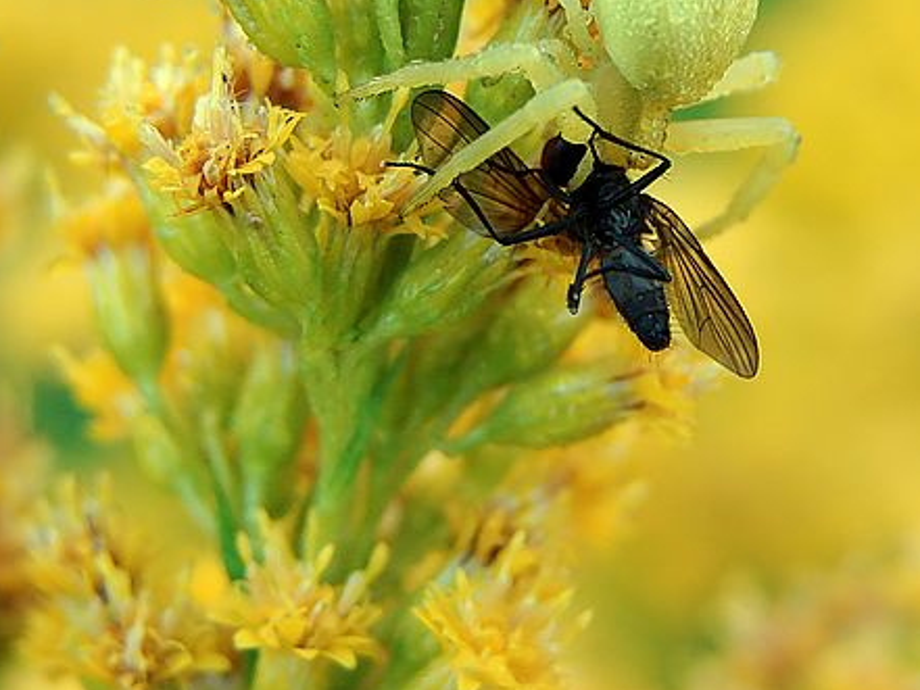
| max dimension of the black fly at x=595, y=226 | 0.5 inches |
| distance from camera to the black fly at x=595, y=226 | 3.9 inches |
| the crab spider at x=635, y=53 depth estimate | 3.7 inches |
